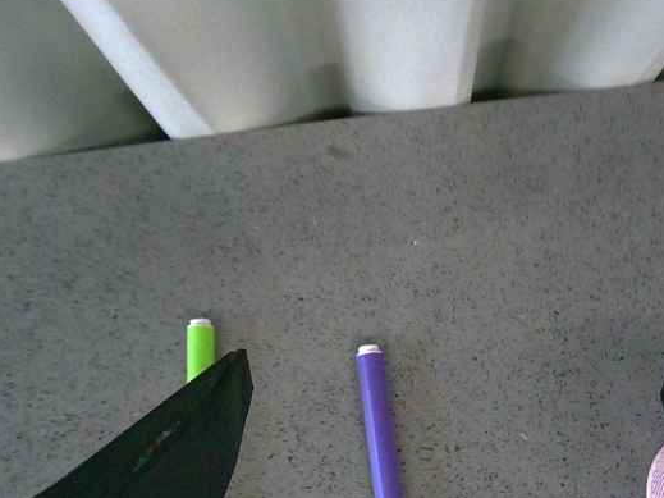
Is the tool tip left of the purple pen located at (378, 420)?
No
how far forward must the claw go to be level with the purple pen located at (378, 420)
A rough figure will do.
0.13 metres from the fingertips.
